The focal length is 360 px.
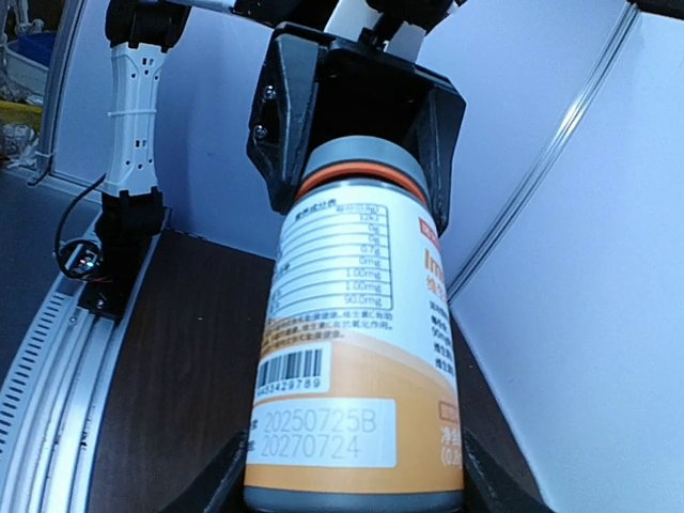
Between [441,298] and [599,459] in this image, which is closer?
[441,298]

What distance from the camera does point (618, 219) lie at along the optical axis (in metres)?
0.58

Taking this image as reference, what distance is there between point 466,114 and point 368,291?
70.4 centimetres

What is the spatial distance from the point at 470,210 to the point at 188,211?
0.63 m

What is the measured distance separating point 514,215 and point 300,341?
2.878 feet

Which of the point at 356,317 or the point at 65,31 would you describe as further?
the point at 65,31

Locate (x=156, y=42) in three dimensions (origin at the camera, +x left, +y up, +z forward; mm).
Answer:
(235, 261, 352)

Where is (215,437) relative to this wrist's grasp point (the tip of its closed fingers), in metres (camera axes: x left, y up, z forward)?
(0.158, -0.163, 0.280)

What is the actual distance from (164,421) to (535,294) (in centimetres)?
73.4

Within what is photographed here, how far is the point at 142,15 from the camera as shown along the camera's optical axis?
1.029 feet

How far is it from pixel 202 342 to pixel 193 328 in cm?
2.6

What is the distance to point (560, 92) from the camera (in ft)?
2.21

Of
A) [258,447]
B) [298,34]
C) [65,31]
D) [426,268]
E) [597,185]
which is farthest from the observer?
[597,185]

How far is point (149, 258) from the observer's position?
21.50 inches

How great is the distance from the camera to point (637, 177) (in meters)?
0.55

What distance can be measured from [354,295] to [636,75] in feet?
2.97

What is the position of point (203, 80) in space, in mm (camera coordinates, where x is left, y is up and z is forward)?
(250, 301, 549)

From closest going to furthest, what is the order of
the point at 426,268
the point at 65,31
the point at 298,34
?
the point at 426,268
the point at 298,34
the point at 65,31

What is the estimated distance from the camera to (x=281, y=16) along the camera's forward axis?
214 mm

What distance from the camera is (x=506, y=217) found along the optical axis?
0.84 metres

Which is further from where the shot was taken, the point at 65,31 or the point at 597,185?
the point at 597,185

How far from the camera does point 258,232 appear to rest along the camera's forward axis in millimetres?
753

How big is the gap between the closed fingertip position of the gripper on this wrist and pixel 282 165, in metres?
0.09

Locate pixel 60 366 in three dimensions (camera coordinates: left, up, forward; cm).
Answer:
(34.1, -13.3, 32.3)

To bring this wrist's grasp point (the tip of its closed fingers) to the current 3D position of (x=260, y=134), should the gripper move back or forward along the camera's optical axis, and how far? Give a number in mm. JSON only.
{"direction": "forward", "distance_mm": 71}

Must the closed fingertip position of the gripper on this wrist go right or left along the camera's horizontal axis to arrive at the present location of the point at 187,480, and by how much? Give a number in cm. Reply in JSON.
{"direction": "left", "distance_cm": 17.4}

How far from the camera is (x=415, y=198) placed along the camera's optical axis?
106mm
